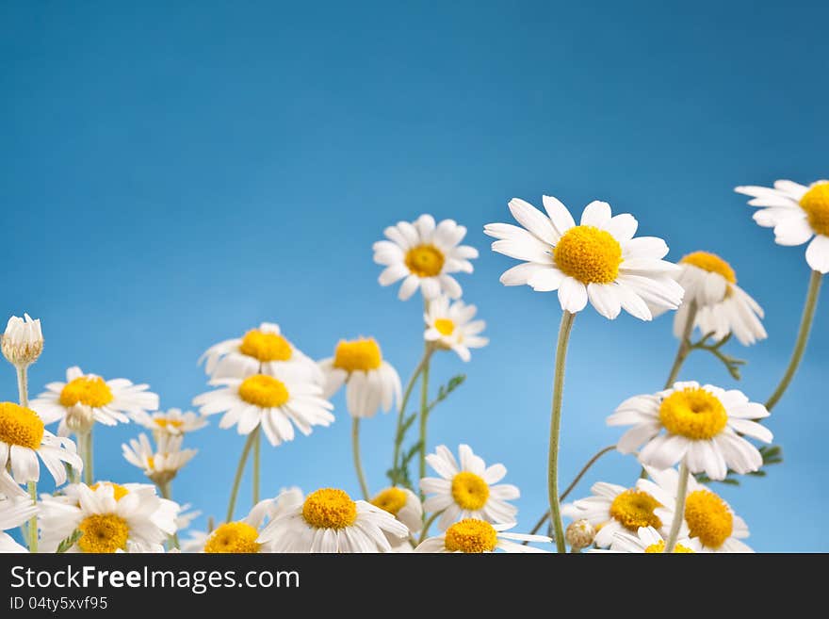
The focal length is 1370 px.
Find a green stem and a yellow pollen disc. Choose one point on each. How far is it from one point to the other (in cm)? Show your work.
Green stem: pixel (557, 427), depth ~ 21.6 cm
Yellow pollen disc: pixel (693, 414), depth ~ 20.9 cm
Gap across the image ~ 2.0 cm
Depth gap = 21.6 - 20.9 = 0.7 cm
Total distance = sqrt(gap across the image**2 + depth gap**2) = sqrt(2.0**2 + 0.7**2) = 2.1 cm
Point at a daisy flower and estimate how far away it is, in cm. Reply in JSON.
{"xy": [586, 258], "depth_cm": 21.9}
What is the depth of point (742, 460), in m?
0.204
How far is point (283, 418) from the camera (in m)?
0.282
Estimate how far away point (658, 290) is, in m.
0.220
